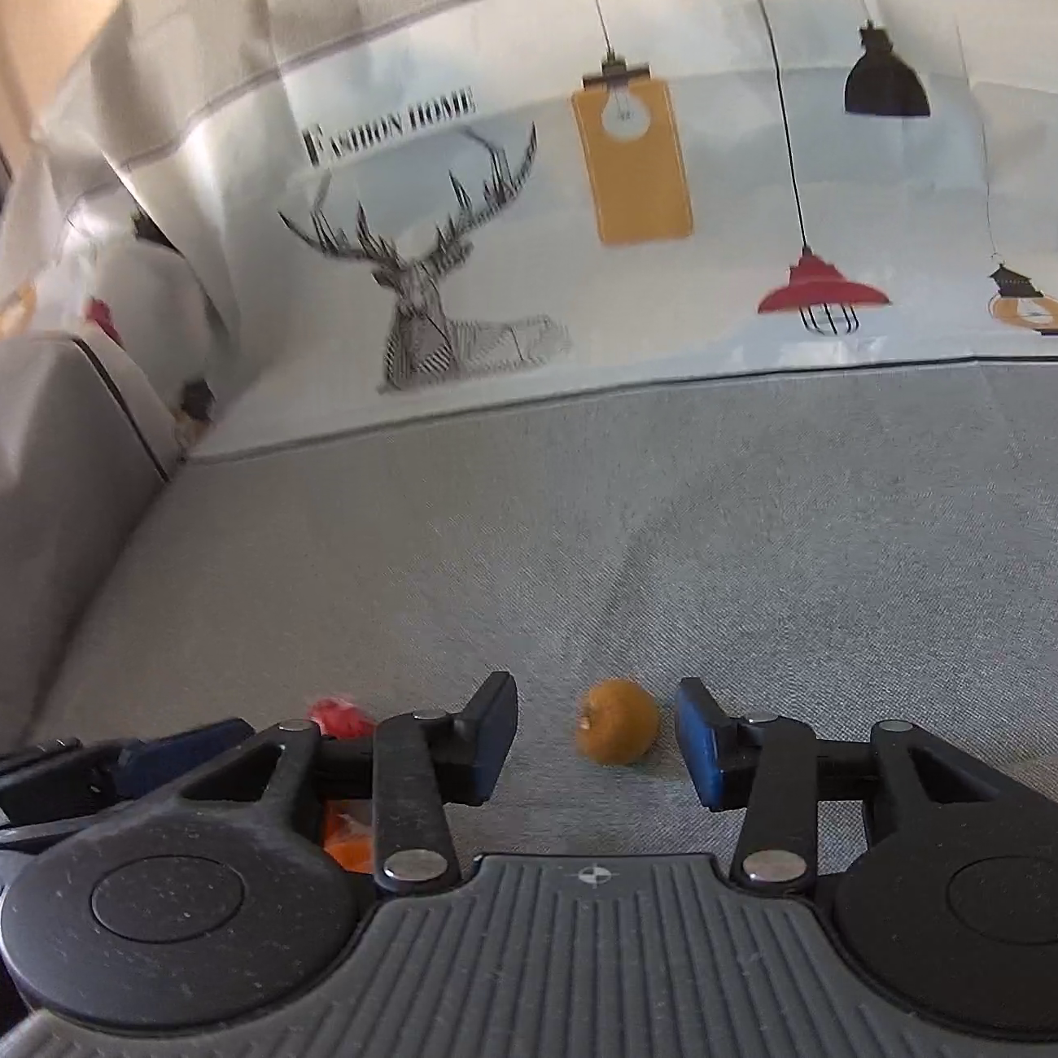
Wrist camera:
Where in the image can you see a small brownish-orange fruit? (617, 721)
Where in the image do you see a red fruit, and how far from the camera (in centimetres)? (340, 717), 19.0 centimeters
